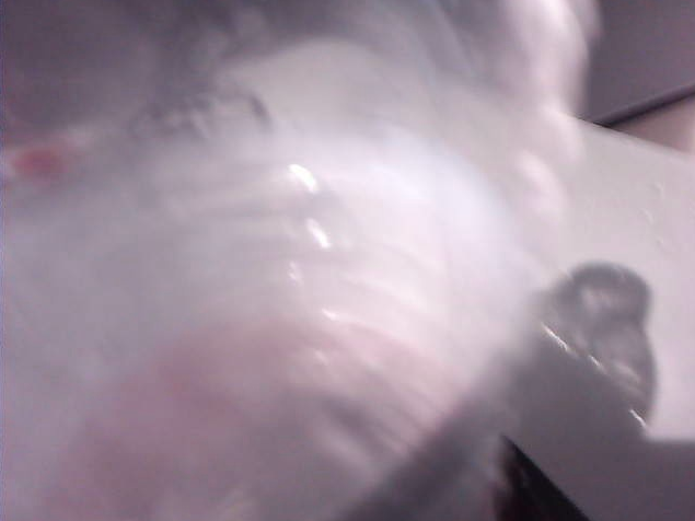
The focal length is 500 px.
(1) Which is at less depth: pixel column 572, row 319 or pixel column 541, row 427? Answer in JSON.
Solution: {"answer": "pixel column 541, row 427"}
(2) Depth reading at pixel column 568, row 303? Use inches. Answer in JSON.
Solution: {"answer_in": 8.4}
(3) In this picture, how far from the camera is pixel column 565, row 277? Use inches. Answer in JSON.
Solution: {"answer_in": 8.9}
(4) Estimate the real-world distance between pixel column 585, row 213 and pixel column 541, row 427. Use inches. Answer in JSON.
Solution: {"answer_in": 5.1}
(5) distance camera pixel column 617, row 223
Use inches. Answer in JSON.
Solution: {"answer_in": 9.8}
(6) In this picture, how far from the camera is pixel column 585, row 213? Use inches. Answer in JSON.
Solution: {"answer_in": 10.1}
